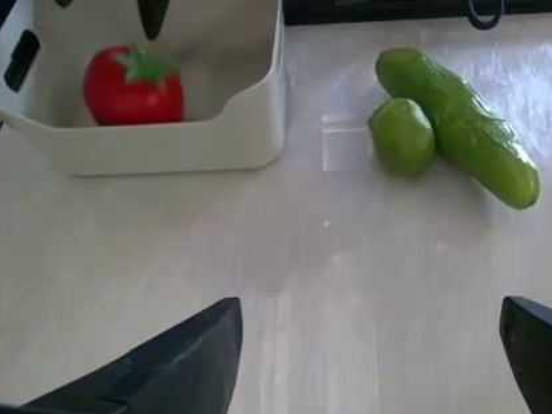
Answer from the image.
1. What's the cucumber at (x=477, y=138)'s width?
4.2 centimetres.
